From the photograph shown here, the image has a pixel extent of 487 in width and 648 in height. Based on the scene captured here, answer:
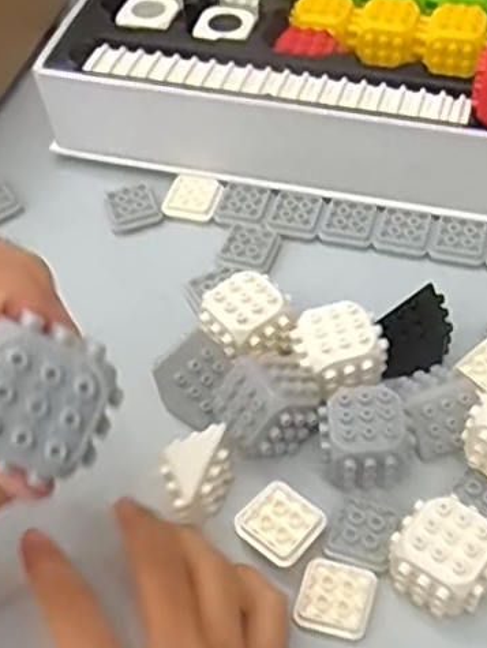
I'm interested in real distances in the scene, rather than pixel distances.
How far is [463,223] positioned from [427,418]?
12.2cm

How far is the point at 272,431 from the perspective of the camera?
0.327 m

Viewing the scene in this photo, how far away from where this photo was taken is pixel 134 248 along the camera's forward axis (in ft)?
1.416

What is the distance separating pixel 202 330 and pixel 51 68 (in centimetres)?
17.0

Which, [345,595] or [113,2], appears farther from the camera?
[113,2]

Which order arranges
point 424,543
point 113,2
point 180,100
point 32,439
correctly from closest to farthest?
point 32,439 < point 424,543 < point 180,100 < point 113,2

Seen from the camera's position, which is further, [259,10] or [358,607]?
[259,10]

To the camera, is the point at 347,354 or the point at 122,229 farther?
the point at 122,229

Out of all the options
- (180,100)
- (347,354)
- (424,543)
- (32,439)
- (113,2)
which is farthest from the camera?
(113,2)

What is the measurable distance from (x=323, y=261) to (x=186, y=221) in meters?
0.076

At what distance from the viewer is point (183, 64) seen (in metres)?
0.437

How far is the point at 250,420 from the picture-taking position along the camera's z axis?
327mm

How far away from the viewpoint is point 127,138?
0.450m

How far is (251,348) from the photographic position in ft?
1.170

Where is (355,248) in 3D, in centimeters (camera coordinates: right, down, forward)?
(5.6, -3.7, 41.9)

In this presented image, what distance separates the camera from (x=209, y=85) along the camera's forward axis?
1.411 feet

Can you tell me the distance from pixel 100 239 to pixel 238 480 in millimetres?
158

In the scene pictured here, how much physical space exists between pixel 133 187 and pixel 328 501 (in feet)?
0.673

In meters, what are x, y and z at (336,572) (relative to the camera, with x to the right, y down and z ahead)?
(0.036, 0.096, 0.310)

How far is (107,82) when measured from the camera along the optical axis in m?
0.435

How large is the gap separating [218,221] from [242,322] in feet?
0.313

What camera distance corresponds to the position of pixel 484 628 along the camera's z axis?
0.298 m

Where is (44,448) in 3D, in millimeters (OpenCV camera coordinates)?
(-46, 29, 191)
